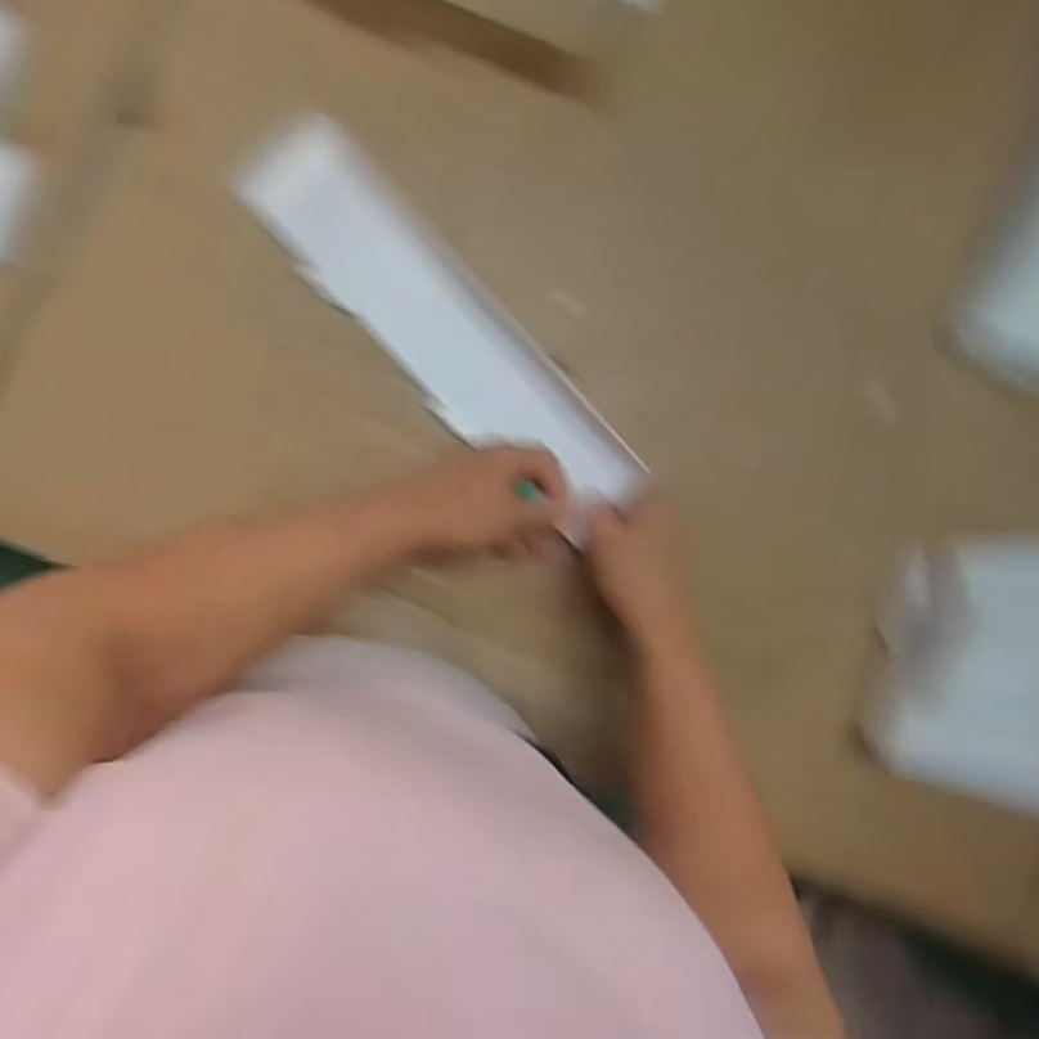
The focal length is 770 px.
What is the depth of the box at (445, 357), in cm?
52.1
